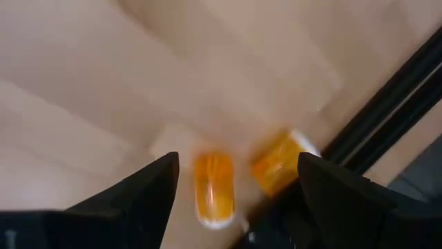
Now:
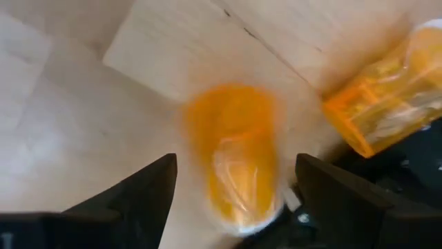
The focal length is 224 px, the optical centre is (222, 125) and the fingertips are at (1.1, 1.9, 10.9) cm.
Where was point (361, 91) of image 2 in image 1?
[265, 162]
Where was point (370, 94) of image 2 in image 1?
[271, 163]
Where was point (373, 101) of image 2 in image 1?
[271, 167]
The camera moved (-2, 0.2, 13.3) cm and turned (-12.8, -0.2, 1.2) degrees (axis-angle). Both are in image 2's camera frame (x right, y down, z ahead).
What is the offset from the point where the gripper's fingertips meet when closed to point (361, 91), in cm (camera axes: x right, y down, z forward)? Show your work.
In image 1: (265, 162)
Lens distortion: small
Without the rotation = (265, 162) rotated by (12.8, 0.2, -1.2) degrees = (266, 111)
Disparity in x = 266 − 361 = -95 px
Pixels from centre = 266 − 222 = 44 px
Depth = (focal length × move right − pixels from centre × move ahead) / disparity = (224 × (-2) − 44 × 13.3) / (-95) = (-448 − 585.2) / (-95) = -1033.2 / (-95) = 10.9 cm
Right of the camera = (x − centre x) × depth / focal length = (361 − 222) × 10.9 / 224 = 6.8 cm
Down from the camera = (y − centre y) × depth / focal length = (91 − 125) × 10.9 / 224 = -1.7 cm
From the fingertips = (right, down, depth) − fingertips = (6.8, -1.7, 10.9) − (1.1, 1.9, 10.9) = (5.7, -3.6, 0.0) cm
If I closed now, would that point be between the fingertips? no
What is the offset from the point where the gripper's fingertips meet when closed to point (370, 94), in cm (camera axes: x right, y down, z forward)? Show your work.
In image 1: (271, 163)
Lens distortion: small
Without the rotation = (271, 163) rotated by (12.8, 0.2, -1.2) degrees = (271, 112)
Disparity in x = 271 − 370 = -99 px
Pixels from centre = 271 − 222 = 49 px
Depth = (focal length × move right − pixels from centre × move ahead) / disparity = (224 × (-2) − 49 × 13.3) / (-99) = (-448 − 651.7) / (-99) = -1099.7 / (-99) = 11.1 cm
Right of the camera = (x − centre x) × depth / focal length = (370 − 222) × 11.1 / 224 = 7.3 cm
Down from the camera = (y − centre y) × depth / focal length = (94 − 125) × 11.1 / 224 = -1.5 cm
From the fingertips = (right, down, depth) − fingertips = (7.3, -1.5, 11.1) − (1.1, 1.9, 10.9) = (6.2, -3.4, 0.2) cm
If I closed now, would that point be between the fingertips? no
